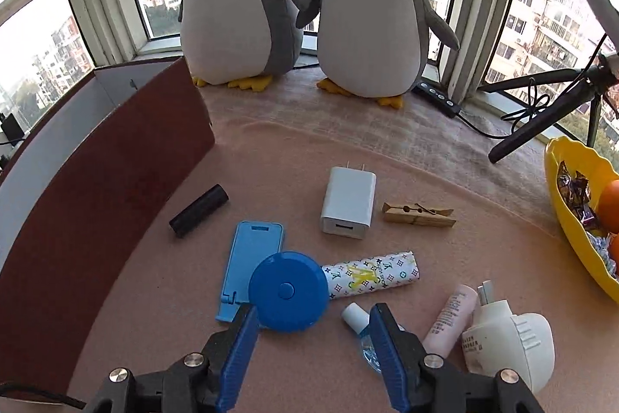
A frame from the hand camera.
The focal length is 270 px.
Counting objects from the left edge of the photo, would the round blue plastic disc @ column 288, row 288 be counted before the patterned tube @ column 392, row 271? Format: JSON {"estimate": "yes"}
Seen from in front of a backlit sign showing this photo, does the patterned tube @ column 392, row 271 appear to the right or left of the round blue plastic disc @ column 288, row 288? Format: JSON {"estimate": "right"}
